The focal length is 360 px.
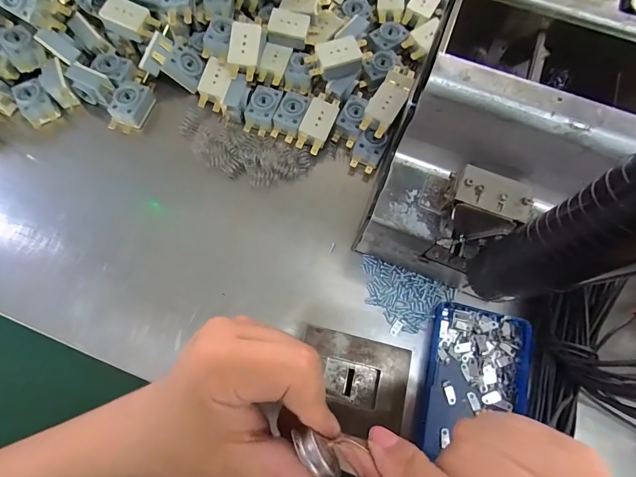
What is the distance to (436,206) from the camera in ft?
0.790

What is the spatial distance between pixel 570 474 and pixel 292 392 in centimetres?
10.8

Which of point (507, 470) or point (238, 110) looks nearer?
point (507, 470)

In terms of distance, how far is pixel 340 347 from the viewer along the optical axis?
0.262 m

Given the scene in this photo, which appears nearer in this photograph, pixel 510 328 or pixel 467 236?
pixel 467 236

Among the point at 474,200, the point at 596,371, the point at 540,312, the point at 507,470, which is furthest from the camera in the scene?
the point at 540,312

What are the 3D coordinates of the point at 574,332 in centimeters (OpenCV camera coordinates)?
(18.0, 6.6, 25.9)

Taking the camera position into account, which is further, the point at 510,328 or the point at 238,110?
the point at 238,110

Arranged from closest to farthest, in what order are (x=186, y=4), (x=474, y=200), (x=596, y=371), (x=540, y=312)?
(x=474, y=200)
(x=596, y=371)
(x=540, y=312)
(x=186, y=4)

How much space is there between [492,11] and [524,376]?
27.1cm

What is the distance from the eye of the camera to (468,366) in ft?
0.930

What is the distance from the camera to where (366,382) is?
263mm

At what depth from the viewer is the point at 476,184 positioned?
220mm

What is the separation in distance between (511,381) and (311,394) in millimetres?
197

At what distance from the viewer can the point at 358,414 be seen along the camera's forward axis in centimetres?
25.1

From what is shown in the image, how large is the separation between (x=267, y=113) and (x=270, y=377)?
0.832 ft

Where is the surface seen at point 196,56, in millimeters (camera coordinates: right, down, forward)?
(-115, -174, 341)

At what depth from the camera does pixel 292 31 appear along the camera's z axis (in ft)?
1.139

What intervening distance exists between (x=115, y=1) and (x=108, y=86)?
3.09 inches

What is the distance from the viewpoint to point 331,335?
0.265 meters

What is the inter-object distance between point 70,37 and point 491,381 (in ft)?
1.584

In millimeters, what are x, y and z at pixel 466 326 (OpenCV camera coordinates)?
(118, 69, 290)

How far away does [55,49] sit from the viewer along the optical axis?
33.3cm
